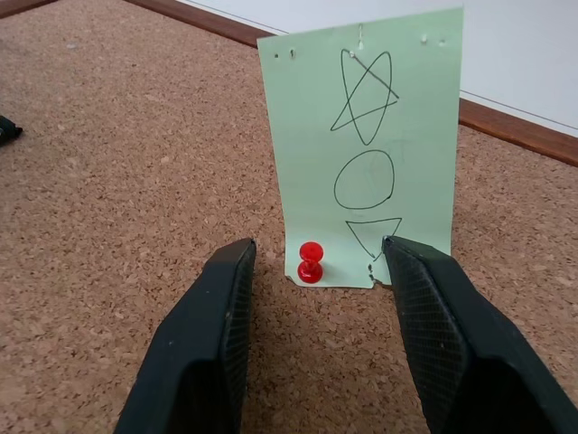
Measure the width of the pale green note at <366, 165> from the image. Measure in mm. 50 mm
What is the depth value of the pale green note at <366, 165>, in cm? 9.9 cm
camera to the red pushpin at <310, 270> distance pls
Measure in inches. 4.1 in
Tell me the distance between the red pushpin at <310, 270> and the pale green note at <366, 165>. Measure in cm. 3.4 cm
